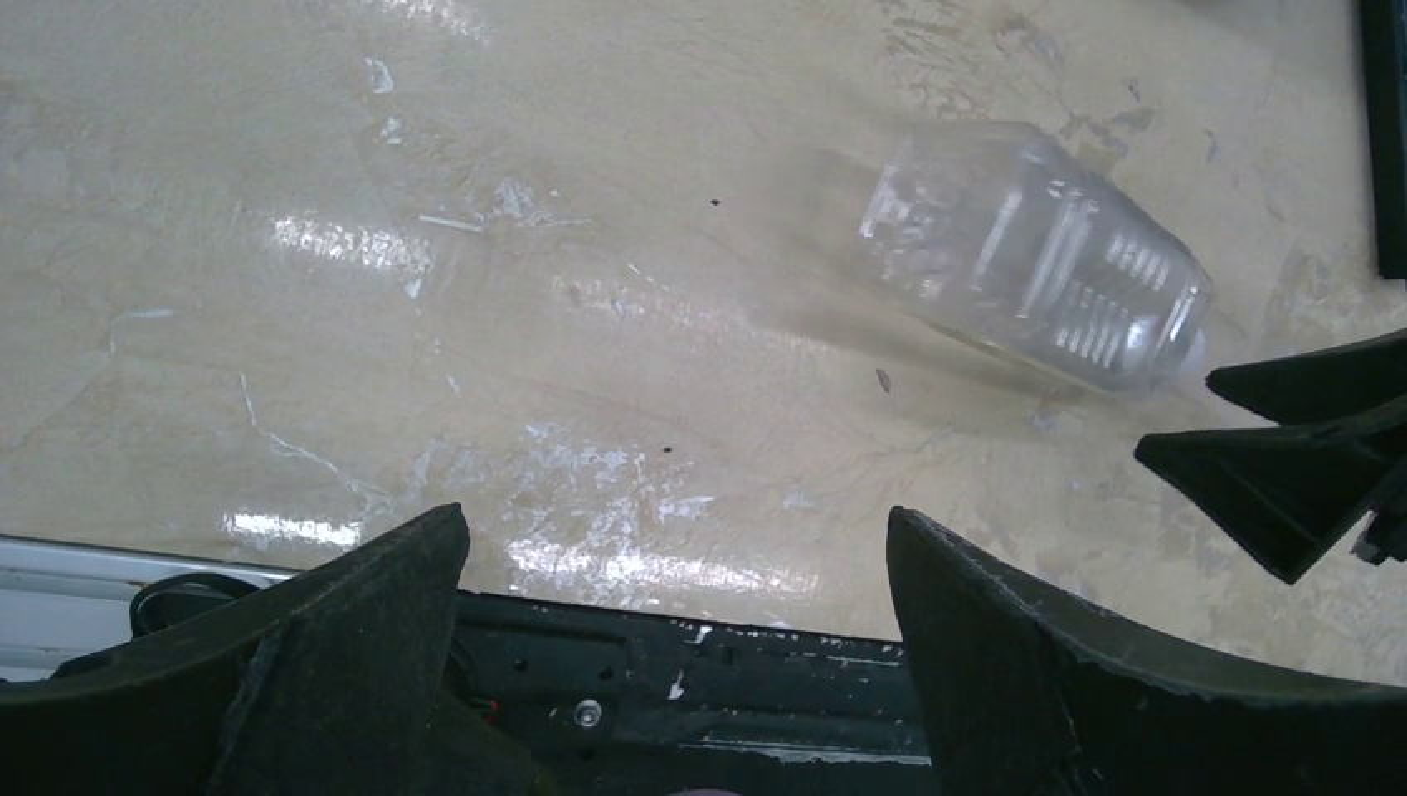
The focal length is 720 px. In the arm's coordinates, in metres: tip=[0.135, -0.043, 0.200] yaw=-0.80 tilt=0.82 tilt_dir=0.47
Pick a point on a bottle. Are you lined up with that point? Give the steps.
Bottle: at (1022, 256)
Going straight down, the gripper lands at: (568, 428)
Offset right in the picture ≈ 0.162 m
Offset up in the picture ≈ 0.073 m
Picture right, in the arm's axes = (cos(yaw), sin(yaw)) = (cos(-0.80), sin(-0.80)) = (0.697, -0.717)
Picture up, in the arm's axes = (-sin(yaw), cos(yaw)) = (0.717, 0.697)
Move = offset right · picture right + offset up · picture up = 0.162 · (0.697, -0.717) + 0.073 · (0.717, 0.697) = (0.165, -0.065) m
Goal = tip + move = (0.135, -0.043) + (0.165, -0.065) = (0.300, -0.108) m
Distance to move = √(0.165² + (-0.065)²) = 0.177 m
Lined up (within 0.02 m)? 0.177 ≥ 0.02, so no
